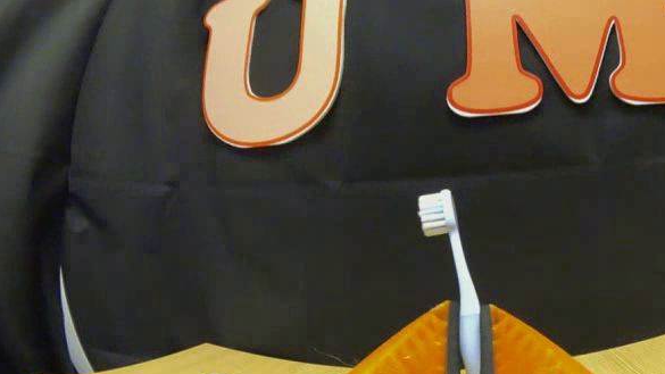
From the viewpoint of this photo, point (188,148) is 0.636 m away.
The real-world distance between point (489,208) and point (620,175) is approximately 0.187 m.
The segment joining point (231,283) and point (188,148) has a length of 0.272 m.
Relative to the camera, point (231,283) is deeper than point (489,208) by 0.160 m.
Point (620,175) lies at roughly 0.361 m from the camera.
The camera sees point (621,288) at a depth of 0.356 m.
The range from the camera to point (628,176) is 0.355 m.
